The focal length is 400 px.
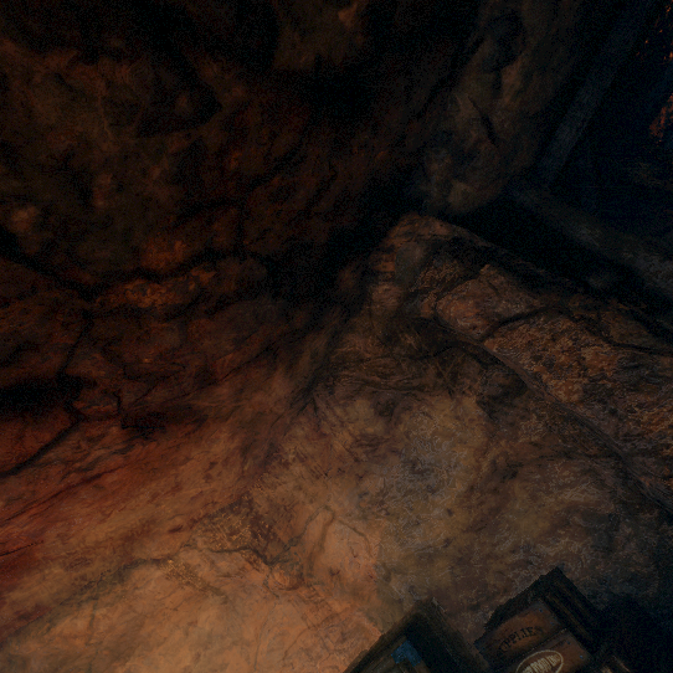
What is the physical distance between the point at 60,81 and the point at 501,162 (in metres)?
4.08

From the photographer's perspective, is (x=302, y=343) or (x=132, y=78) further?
(x=302, y=343)

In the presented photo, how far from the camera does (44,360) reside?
3083 mm

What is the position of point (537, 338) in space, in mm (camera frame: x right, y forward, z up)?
(2152, 4351, -17)

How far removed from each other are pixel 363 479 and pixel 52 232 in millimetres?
6745

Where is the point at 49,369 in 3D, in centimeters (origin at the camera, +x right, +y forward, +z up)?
(-236, 319, -27)

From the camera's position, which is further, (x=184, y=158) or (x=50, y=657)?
(x=50, y=657)

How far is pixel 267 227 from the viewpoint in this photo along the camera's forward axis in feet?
11.8

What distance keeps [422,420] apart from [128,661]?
21.8ft

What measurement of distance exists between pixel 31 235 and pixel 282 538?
22.6 feet

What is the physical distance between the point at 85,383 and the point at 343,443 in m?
4.60

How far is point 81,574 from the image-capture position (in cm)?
626

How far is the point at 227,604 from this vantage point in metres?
7.74

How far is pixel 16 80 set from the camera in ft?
6.35

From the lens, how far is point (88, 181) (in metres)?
2.43

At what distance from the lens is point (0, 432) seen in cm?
330

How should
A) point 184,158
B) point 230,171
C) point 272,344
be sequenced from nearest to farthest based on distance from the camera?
point 184,158, point 230,171, point 272,344

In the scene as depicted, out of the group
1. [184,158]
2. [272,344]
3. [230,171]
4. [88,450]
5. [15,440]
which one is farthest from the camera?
[272,344]

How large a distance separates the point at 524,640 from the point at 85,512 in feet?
16.9

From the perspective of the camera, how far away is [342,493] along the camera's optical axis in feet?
25.3

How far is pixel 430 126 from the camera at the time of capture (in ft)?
13.8

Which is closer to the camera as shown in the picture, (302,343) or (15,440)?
(15,440)

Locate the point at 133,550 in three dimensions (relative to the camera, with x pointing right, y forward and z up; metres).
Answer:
(-3.42, 6.64, -3.59)
